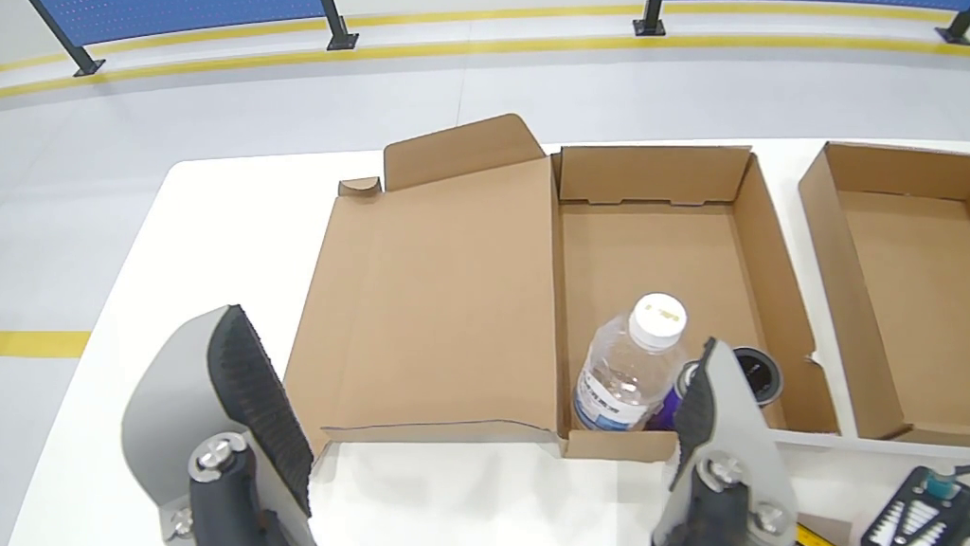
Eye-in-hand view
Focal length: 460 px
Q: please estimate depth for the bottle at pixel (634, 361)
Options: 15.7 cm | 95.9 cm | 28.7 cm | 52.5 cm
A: 28.7 cm
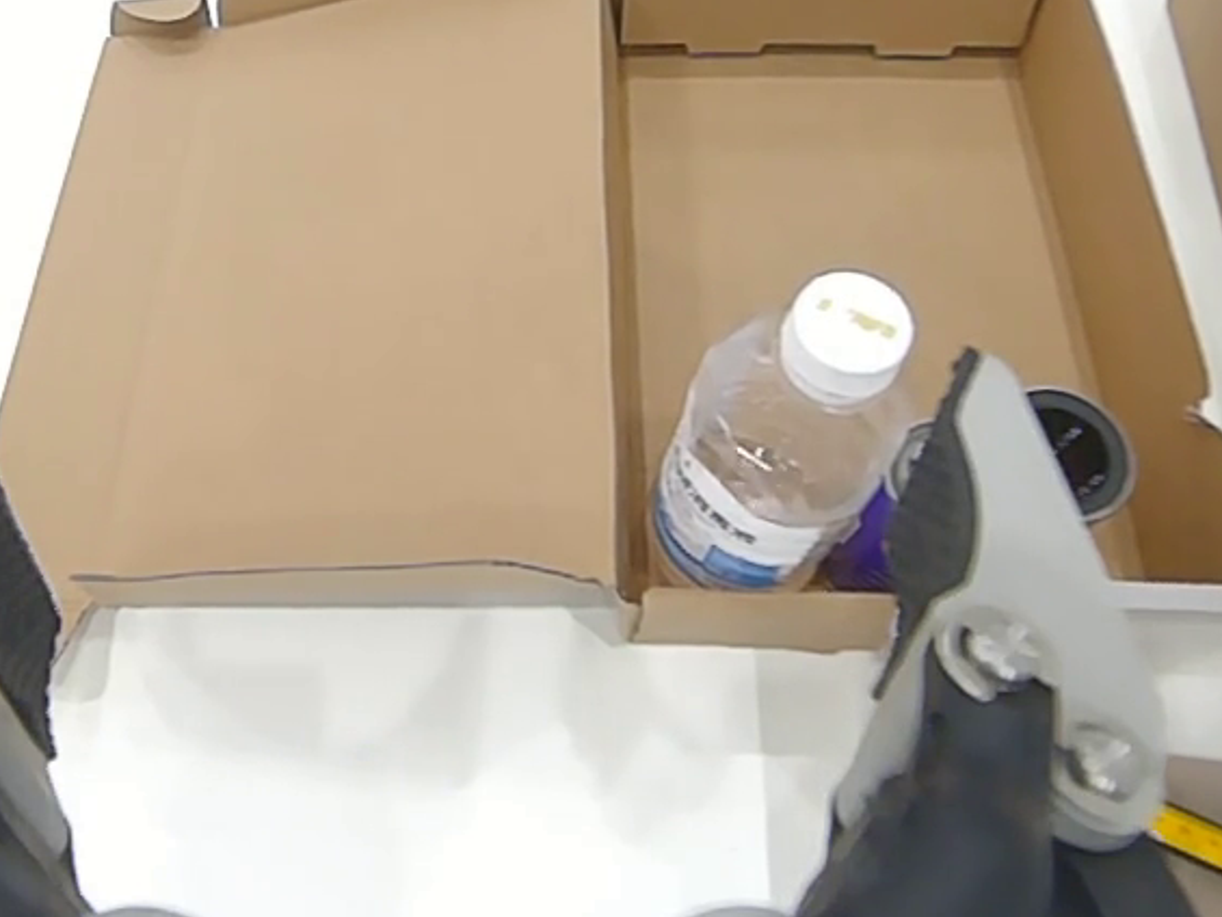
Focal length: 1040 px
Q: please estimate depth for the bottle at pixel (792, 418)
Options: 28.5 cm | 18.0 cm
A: 28.5 cm
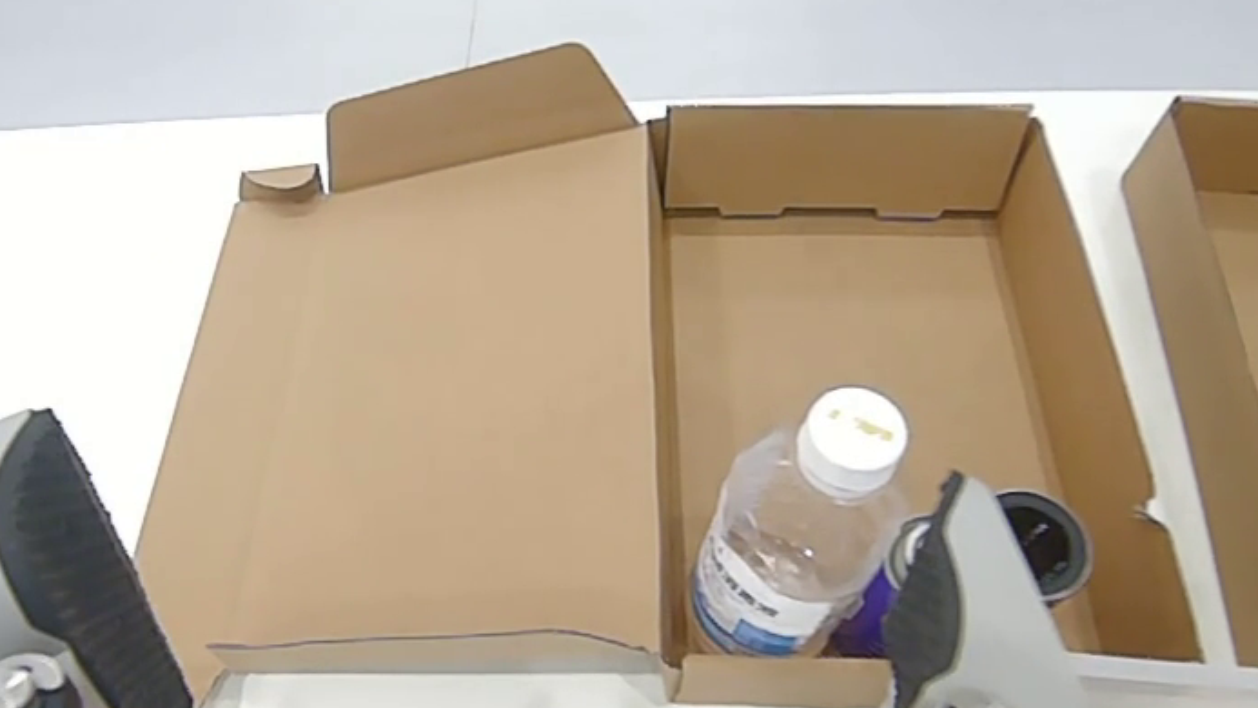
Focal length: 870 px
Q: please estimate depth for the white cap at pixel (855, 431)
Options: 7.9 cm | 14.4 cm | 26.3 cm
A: 26.3 cm
